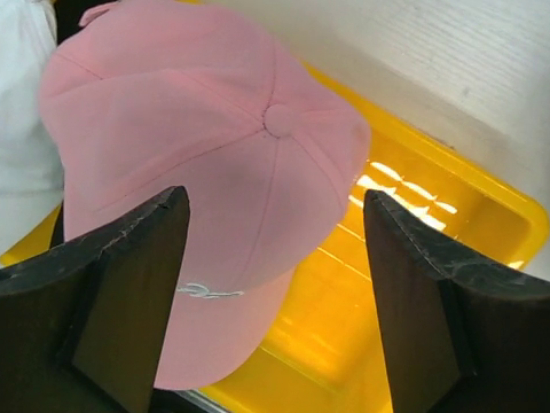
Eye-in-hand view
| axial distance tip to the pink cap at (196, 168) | 4cm. |
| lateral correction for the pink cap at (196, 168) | Left. |
